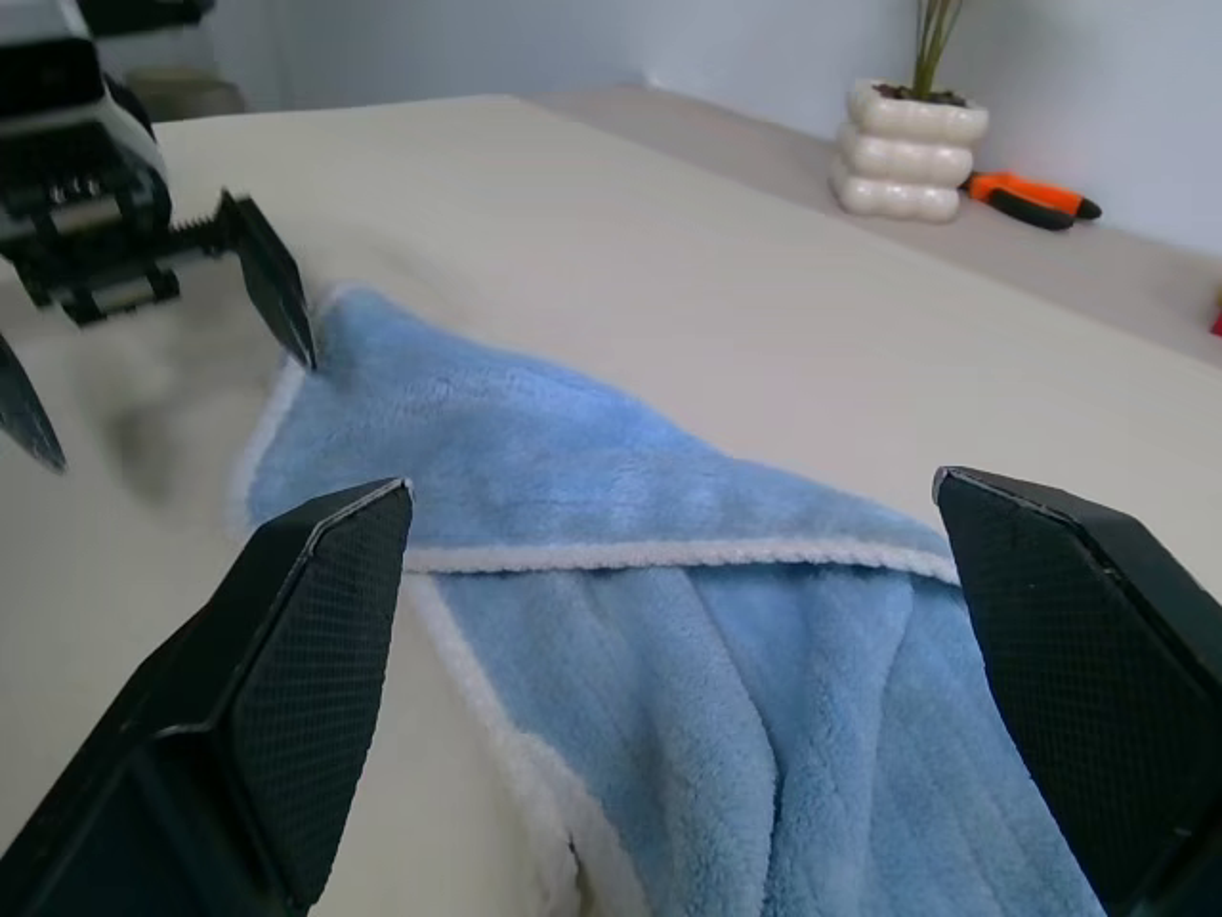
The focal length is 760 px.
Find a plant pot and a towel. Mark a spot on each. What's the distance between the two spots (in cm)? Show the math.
Plant pot: at (902, 163), depth ≈ 53.5 cm
Towel: at (711, 654), depth ≈ 18.9 cm
Difference in the image plane ≈ 31.8 cm
Depth difference = 53.5 - 18.9 = 34.6 cm
Total distance = √(difference in the image plane² + depth difference²) = √(31.8² + 34.6²) = 47.0 cm
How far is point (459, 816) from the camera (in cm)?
17.2
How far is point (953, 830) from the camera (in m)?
0.161
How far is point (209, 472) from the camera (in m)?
0.261
